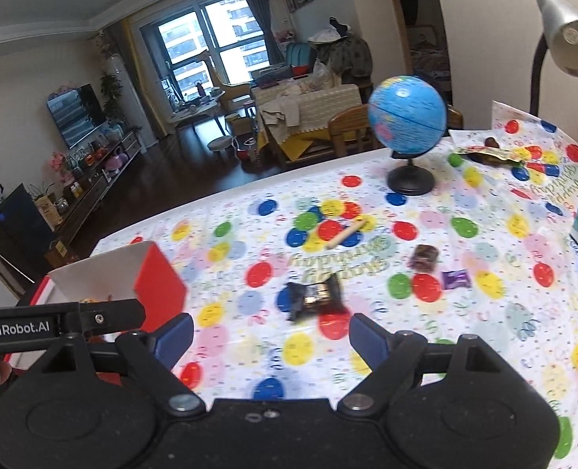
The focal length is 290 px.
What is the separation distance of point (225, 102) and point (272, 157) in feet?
6.784

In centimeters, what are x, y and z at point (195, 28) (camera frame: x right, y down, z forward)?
(-143.1, -332.6, 371.4)

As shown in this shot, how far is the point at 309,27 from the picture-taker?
2815 millimetres

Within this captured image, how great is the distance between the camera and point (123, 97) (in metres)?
3.671

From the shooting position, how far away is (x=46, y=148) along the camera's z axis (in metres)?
2.270

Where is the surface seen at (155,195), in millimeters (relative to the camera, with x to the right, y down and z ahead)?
(-1292, -392, 2658)

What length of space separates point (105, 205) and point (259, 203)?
3123mm

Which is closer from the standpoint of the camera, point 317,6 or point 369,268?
point 369,268

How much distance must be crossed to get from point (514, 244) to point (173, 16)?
5.131 metres

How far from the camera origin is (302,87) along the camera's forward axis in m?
2.044

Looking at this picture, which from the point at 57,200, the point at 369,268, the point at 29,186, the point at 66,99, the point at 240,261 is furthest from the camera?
the point at 66,99

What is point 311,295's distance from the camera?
0.352 meters

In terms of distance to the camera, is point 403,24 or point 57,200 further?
point 57,200

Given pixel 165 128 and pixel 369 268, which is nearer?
pixel 369 268

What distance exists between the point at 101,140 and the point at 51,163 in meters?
1.074

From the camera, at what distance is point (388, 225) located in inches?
17.93

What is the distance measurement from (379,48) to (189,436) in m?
2.266

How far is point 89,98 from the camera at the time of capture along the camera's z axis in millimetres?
3095

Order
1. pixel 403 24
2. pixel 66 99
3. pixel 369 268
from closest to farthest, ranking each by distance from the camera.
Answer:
pixel 369 268 < pixel 403 24 < pixel 66 99

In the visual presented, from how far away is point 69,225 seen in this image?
2145 millimetres

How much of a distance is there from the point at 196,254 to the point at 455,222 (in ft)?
1.472

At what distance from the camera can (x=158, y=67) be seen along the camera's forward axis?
154.01 inches

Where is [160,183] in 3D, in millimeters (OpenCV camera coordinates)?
(-1339, -553, 2881)
